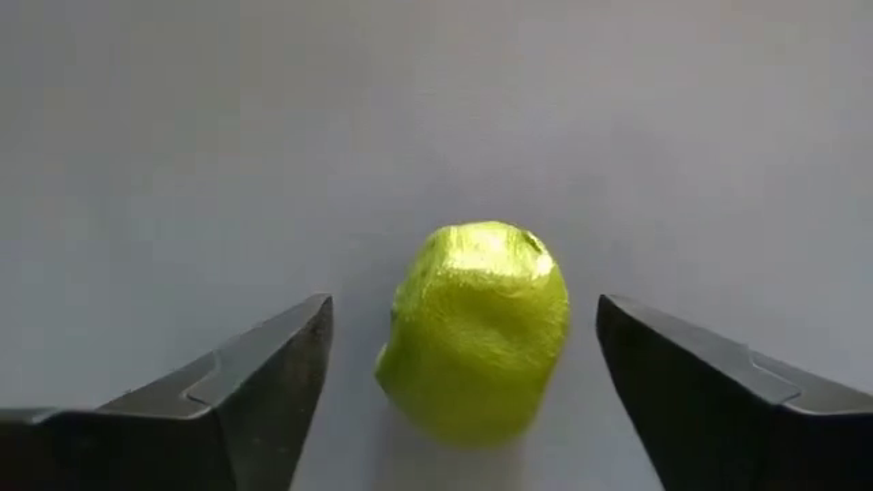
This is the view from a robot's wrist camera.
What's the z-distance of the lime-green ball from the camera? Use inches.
Estimated at 3.8 in.

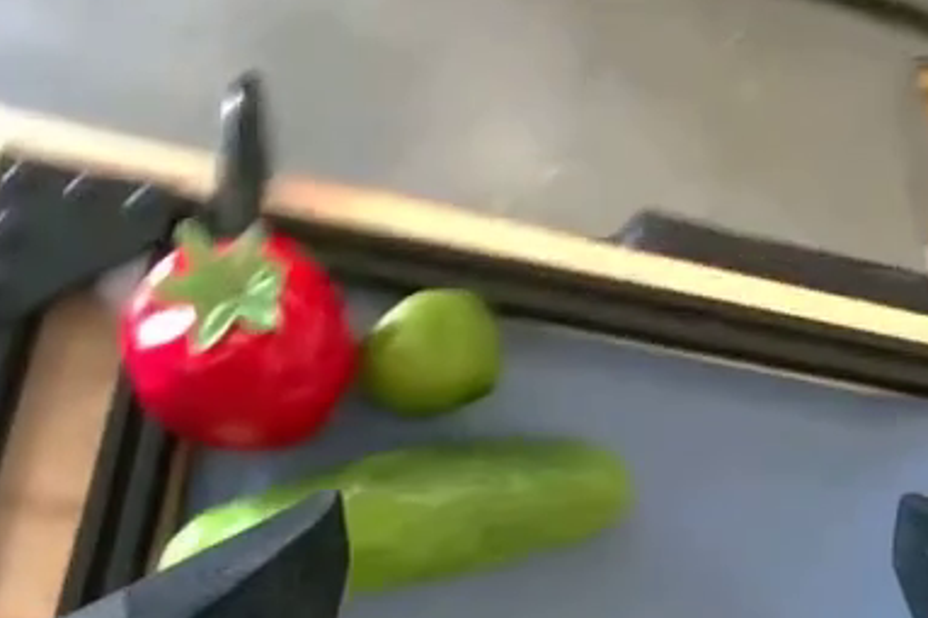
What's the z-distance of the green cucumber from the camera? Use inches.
Estimated at 10.1 in.

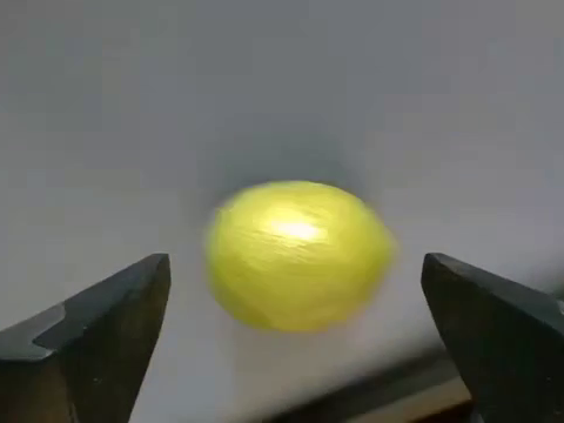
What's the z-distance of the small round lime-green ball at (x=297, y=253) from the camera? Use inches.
Estimated at 4.4 in.

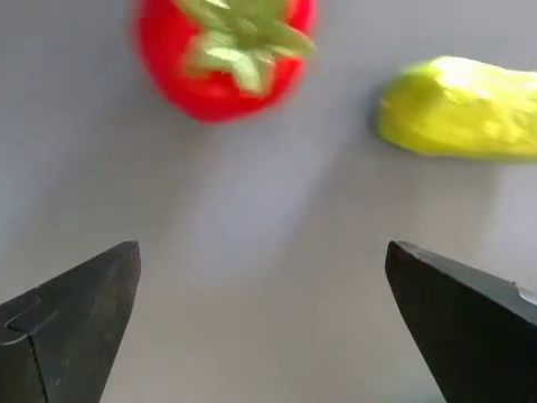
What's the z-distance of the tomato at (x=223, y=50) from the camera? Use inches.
Estimated at 4.5 in.

